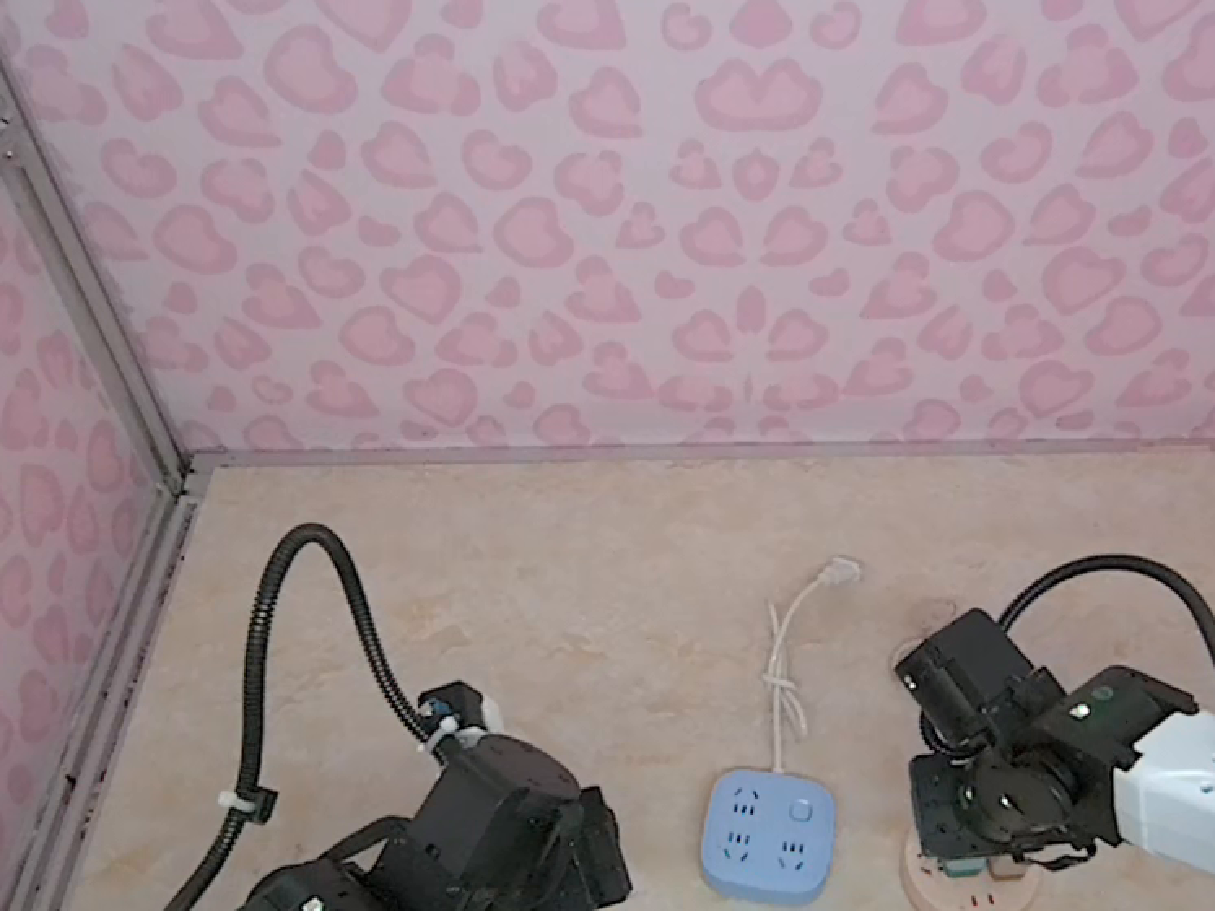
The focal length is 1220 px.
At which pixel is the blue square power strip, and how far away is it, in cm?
(773, 835), 93.5 cm
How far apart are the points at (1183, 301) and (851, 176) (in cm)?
34.6
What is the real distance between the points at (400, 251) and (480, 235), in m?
0.077
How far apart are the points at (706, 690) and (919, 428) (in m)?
0.392
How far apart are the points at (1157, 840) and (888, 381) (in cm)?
70.6
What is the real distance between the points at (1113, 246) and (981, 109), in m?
0.194
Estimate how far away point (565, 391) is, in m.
1.204
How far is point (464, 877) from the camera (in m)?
0.564
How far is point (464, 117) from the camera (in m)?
0.992
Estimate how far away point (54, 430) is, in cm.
108.0
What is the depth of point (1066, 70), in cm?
96.7
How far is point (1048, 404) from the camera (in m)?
1.230
